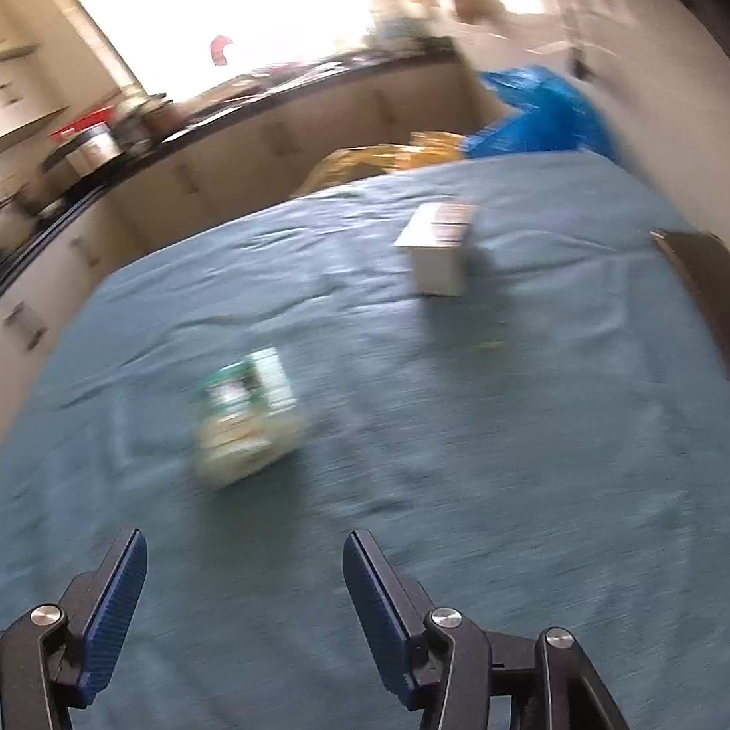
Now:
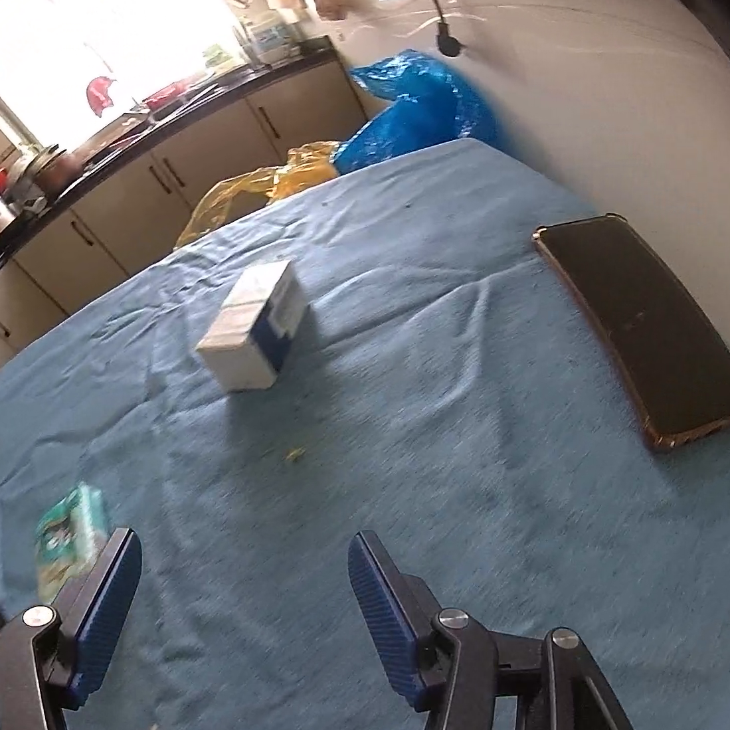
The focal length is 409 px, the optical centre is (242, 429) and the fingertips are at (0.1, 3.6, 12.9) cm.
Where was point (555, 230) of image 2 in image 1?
[675, 236]
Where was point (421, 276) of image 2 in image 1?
[572, 243]
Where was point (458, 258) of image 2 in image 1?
[600, 237]
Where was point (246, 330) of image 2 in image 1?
[451, 239]
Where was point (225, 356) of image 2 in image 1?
[433, 257]
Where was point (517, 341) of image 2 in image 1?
[649, 301]
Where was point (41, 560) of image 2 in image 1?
[207, 414]
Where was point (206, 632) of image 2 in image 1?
[414, 485]
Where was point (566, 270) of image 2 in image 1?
[684, 264]
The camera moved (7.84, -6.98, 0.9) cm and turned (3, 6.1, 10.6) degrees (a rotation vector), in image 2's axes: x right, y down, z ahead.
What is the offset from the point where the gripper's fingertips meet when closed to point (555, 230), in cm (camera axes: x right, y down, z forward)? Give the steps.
Same point in image 1: (675, 236)
Lens distortion: too large to triangulate
Estimated depth ~ 17.6 cm
Right of the camera ~ 19.6 cm
Down from the camera ~ -12.5 cm
From the fingertips = (right, down, depth) - fingertips = (19.6, -12.5, 17.6) - (0.1, 3.6, 12.9) = (19.5, -16.1, 4.7) cm
Between the fingers? no
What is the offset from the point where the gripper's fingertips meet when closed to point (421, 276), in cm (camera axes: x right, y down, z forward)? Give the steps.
Same point in image 1: (572, 243)
Lens distortion: too large to triangulate
Estimated depth ~ 22.3 cm
Right of the camera ~ 11.1 cm
Down from the camera ~ -9.5 cm
From the fingertips = (right, down, depth) - fingertips = (11.1, -9.5, 22.3) - (0.1, 3.6, 12.9) = (11.0, -13.1, 9.4) cm
Between the fingers? no
